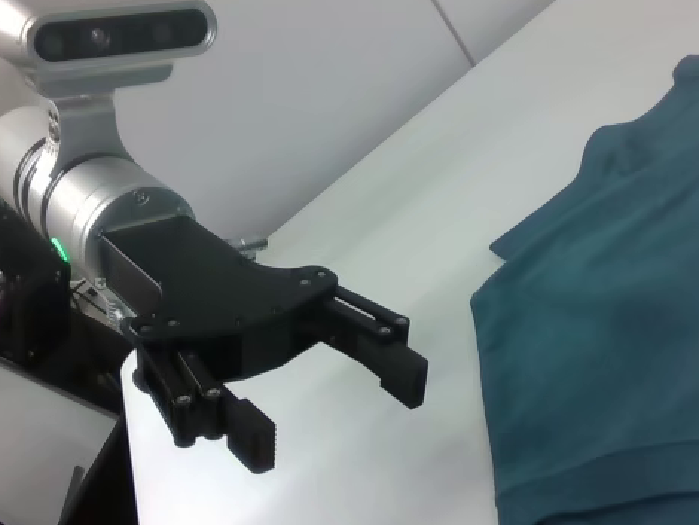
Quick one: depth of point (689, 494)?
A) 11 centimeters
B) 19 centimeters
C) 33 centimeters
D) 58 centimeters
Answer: C) 33 centimeters
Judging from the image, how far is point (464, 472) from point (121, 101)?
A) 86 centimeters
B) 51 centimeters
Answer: B) 51 centimeters
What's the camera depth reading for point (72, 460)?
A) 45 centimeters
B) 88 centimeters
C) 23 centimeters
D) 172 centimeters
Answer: D) 172 centimeters
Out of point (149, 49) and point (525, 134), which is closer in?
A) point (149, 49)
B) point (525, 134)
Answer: A) point (149, 49)
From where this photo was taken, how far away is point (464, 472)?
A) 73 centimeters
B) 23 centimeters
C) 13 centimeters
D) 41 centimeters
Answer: D) 41 centimeters
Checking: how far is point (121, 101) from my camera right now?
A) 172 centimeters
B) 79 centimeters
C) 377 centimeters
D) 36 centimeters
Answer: B) 79 centimeters
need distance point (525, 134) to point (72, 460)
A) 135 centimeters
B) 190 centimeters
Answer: A) 135 centimeters
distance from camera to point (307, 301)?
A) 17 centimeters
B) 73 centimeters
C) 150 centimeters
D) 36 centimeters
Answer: D) 36 centimeters
